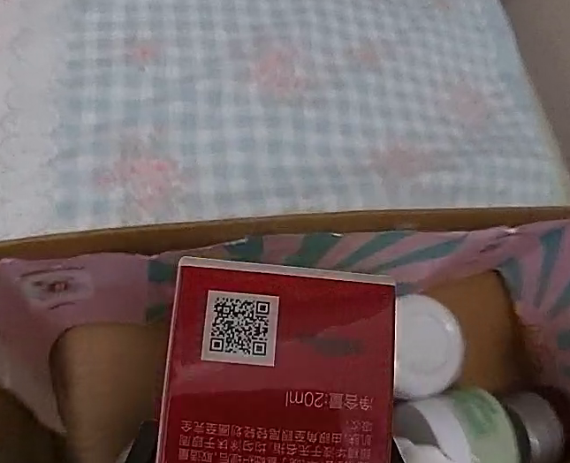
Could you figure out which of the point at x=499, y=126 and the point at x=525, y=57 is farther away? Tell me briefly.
That would be the point at x=525, y=57.
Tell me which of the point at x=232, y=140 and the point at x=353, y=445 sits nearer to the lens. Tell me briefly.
It looks like the point at x=353, y=445 is nearer.
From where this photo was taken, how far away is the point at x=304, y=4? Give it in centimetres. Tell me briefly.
About 41.0 cm.
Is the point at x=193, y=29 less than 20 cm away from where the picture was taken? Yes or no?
No.
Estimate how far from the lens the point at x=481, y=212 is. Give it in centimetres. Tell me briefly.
Estimated at 25.8 cm.
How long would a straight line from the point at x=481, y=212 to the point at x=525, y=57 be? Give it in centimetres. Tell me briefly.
About 57.2 cm, straight-line.
